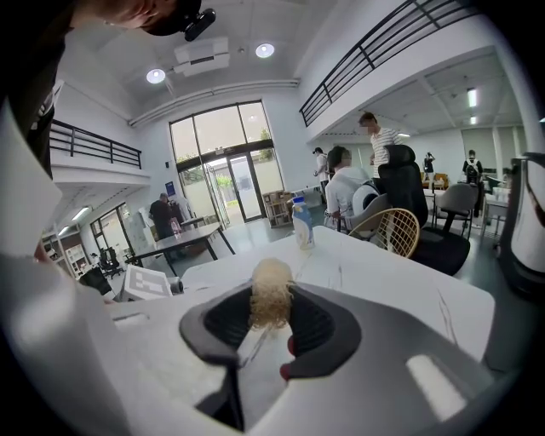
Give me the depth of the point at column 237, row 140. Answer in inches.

161 in

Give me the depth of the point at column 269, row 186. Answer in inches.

183 in

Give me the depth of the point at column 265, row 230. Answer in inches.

133 in

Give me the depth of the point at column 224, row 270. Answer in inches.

18 in

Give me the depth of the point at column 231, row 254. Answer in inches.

96 in

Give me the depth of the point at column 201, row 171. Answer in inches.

160 in

